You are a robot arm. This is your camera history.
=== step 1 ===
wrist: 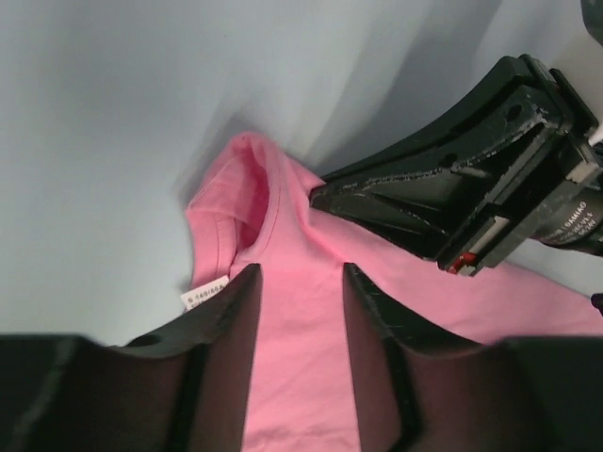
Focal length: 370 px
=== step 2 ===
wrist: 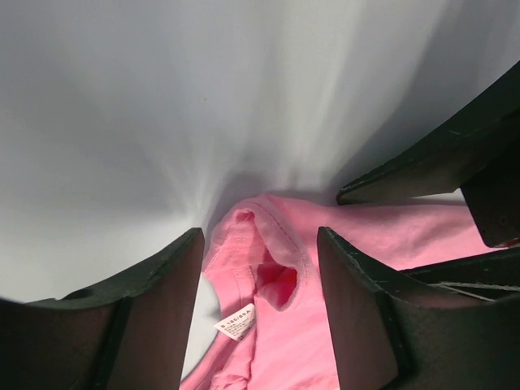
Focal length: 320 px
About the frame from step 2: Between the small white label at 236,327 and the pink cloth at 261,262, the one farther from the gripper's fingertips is the small white label.
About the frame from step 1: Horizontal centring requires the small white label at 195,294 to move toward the right.
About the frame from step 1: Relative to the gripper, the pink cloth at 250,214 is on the left.
